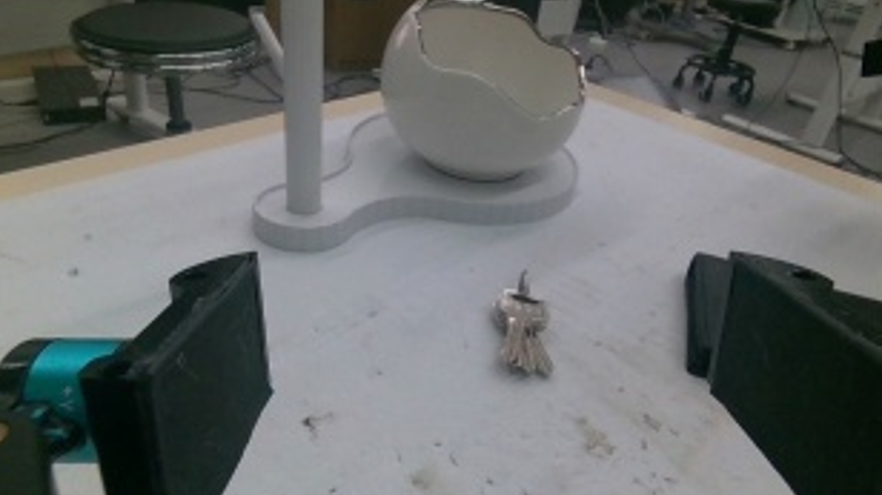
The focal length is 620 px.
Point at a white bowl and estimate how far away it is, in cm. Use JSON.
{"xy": [479, 81], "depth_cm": 35.1}
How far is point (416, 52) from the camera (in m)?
0.361
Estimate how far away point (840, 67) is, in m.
2.325
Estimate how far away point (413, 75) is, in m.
0.366
